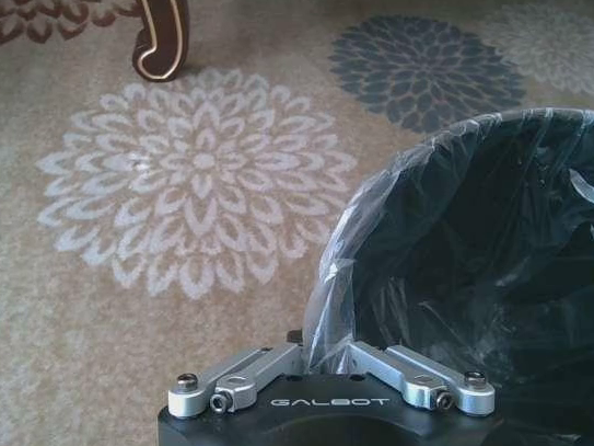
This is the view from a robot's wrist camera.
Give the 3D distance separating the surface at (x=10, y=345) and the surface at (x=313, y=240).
approximately 37.0 centimeters

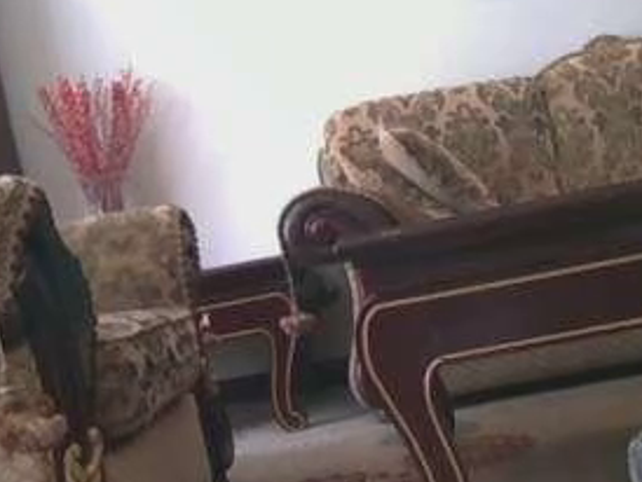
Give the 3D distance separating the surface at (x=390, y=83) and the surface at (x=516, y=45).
approximately 46.8 centimeters

